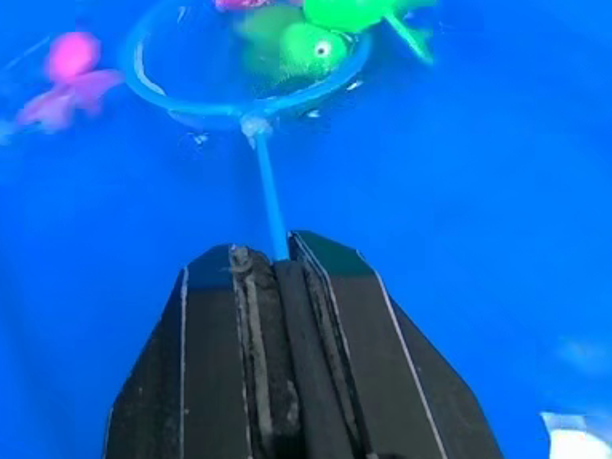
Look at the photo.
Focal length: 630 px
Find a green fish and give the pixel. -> (290, 45)
